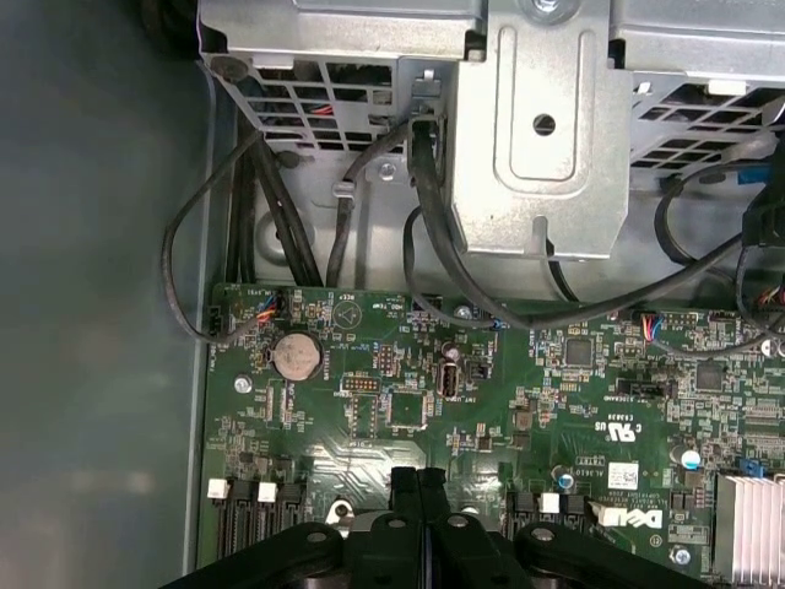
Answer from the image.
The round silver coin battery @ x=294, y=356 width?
0.022 m.
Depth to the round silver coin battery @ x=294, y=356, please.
0.207 m.
